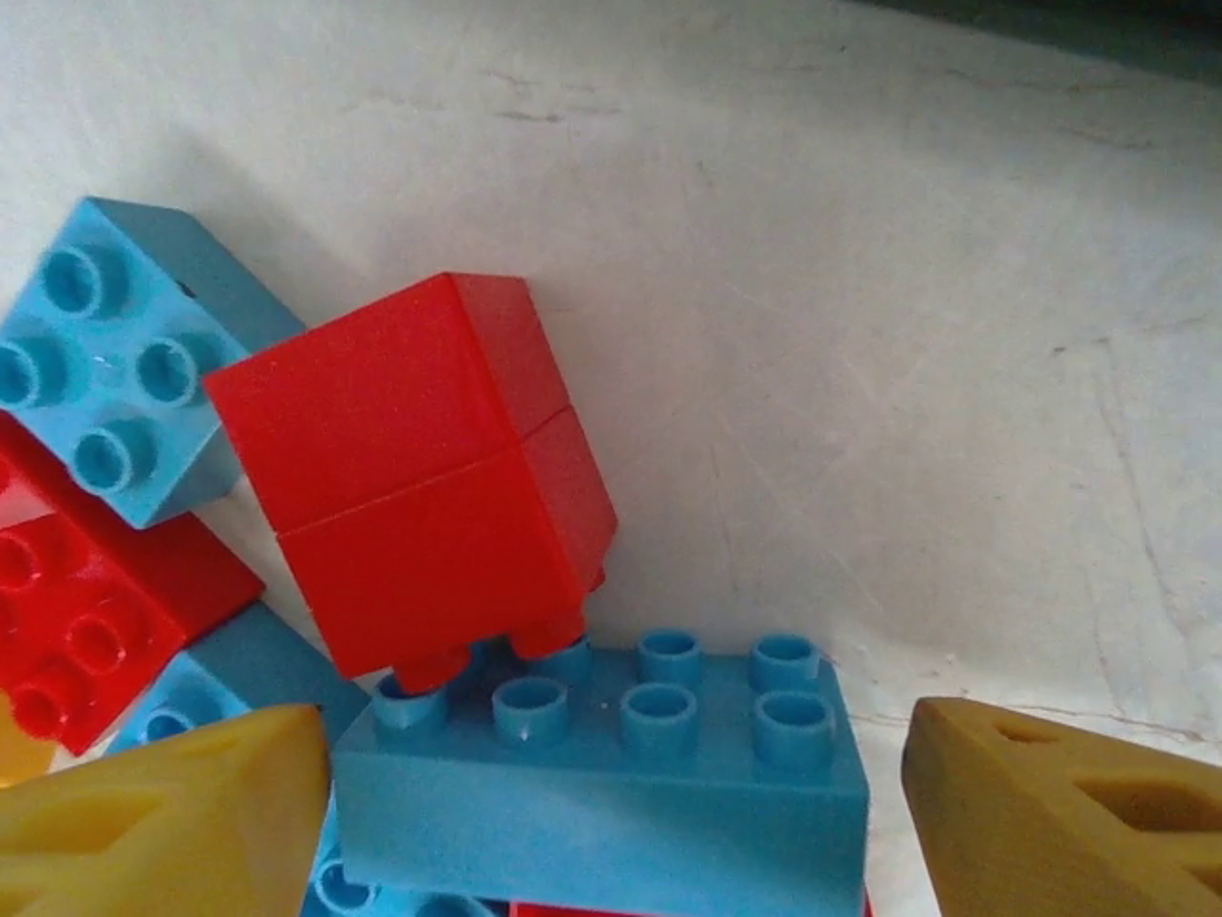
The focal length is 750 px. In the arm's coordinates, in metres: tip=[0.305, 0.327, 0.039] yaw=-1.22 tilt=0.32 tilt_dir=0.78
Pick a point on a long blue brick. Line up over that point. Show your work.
Long blue brick: pixel (611, 793)
Going straight down, the gripper lands at: (614, 744)
Error right in the image: about 0.001 m
Error up in the image: about -0.001 m
Image right, in the arm's axes = (cos(yaw), sin(yaw)) = (cos(-1.22), sin(-1.22)) = (0.344, -0.939)
Image up, in the arm's axes = (-sin(yaw), cos(yaw)) = (0.939, 0.344)
Move = error right * image right + error up * image up = 0.001 * (0.344, -0.939) + (-0.001) * (0.939, 0.344) = (-0.001, -0.001) m
Goal = tip + move = (0.305, 0.327) + (-0.001, -0.001) = (0.304, 0.326) m
Distance to move = sqrt((-0.001)^2 + (-0.001)^2) = 0.001 m
Lined up before moving (within 0.02 m)? 0.001 < 0.02, so yes
